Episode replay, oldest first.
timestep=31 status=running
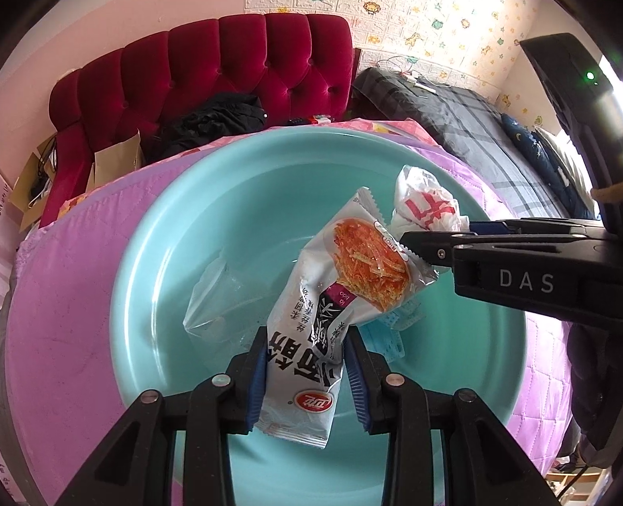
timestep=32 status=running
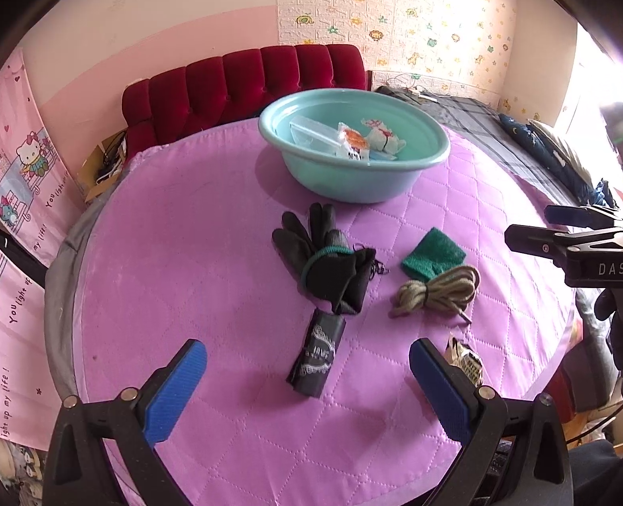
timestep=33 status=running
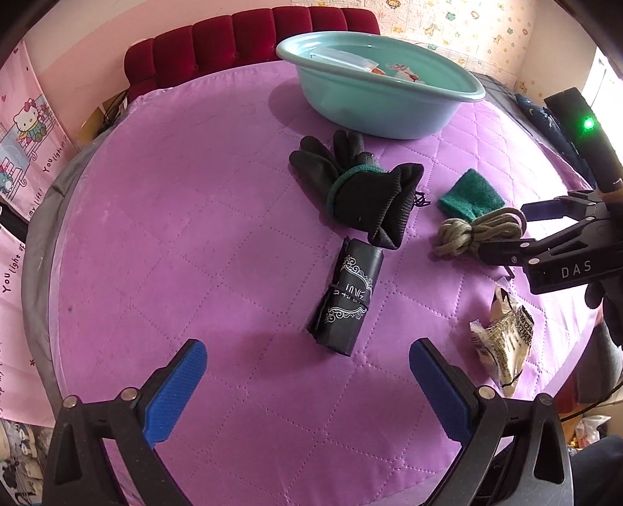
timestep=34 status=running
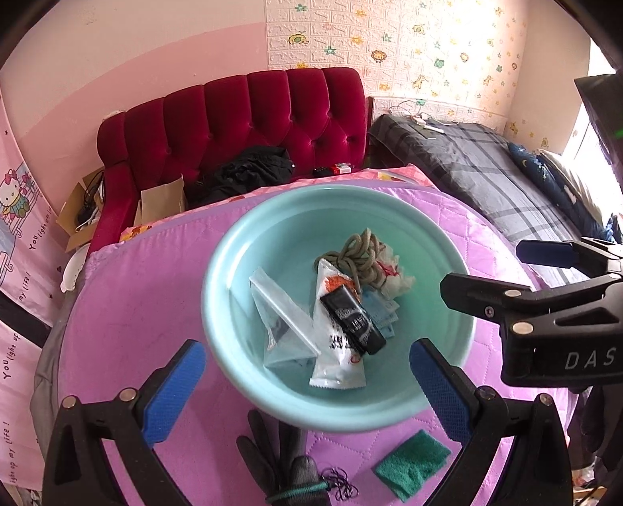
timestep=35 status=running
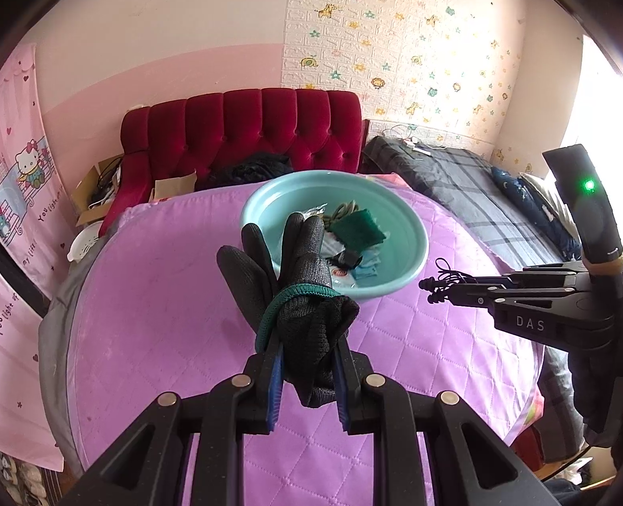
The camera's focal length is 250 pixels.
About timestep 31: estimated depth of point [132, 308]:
4.1 inches
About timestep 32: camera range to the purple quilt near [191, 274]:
10.2 inches
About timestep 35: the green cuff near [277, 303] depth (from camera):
4.5 inches
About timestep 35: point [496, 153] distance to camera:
68.2 inches
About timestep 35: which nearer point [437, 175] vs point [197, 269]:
point [197, 269]
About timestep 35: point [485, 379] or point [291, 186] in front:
point [485, 379]
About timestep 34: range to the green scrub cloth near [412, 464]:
6.8 inches
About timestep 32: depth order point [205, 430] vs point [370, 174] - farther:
point [370, 174]
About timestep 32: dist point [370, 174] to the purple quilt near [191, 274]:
9.0 inches
